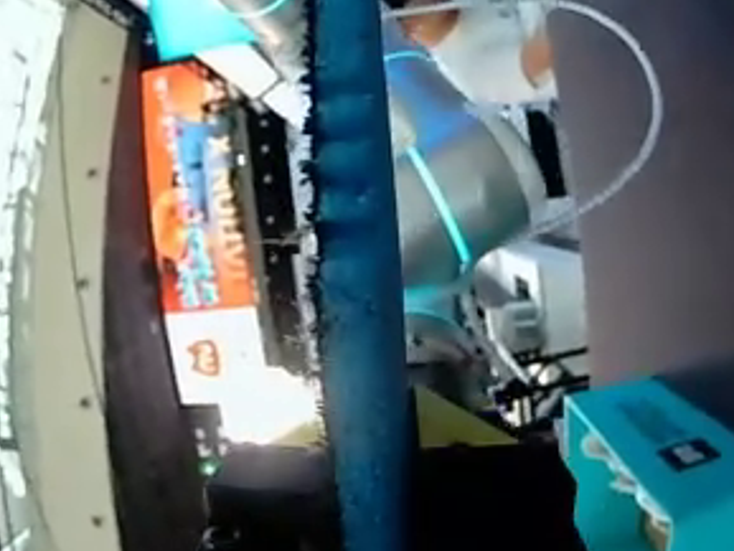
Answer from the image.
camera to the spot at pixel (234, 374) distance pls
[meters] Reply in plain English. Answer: 6.19 metres from the camera.
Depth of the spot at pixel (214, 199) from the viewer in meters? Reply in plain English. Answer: Roughly 6.26 metres from the viewpoint.
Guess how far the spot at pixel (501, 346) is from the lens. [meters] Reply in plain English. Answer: That's 2.54 metres.
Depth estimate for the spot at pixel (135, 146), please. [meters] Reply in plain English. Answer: It's about 6.06 metres away.
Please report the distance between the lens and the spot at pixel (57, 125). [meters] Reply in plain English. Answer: 4.93 metres.
